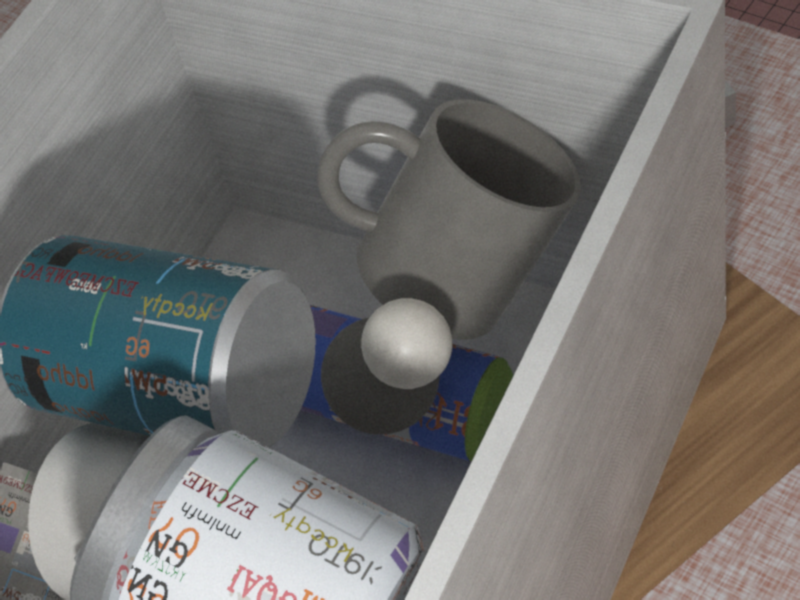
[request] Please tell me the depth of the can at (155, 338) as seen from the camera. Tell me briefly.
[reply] 0.615 meters from the camera.
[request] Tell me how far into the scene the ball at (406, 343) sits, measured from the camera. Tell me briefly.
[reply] Looks like 0.698 meters.
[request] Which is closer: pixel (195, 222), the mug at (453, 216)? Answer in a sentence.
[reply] The closer one is the mug at (453, 216).
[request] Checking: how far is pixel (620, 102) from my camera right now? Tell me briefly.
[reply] Close to 0.736 meters.
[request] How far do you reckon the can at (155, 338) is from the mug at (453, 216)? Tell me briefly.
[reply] 0.166 meters
